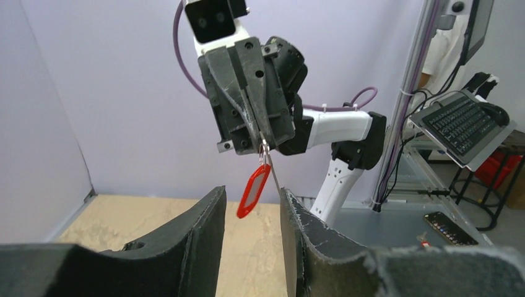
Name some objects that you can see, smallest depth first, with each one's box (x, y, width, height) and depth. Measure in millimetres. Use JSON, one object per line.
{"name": "black monitor", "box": [461, 0, 33, 65], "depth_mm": 541}
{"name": "black keyboard", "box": [422, 97, 76, 59], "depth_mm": 723}
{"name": "black computer mouse", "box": [477, 102, 33, 25], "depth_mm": 840}
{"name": "black smartphone", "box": [423, 212, 56, 34], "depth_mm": 859}
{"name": "red box", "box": [475, 152, 47, 37], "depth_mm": 2130}

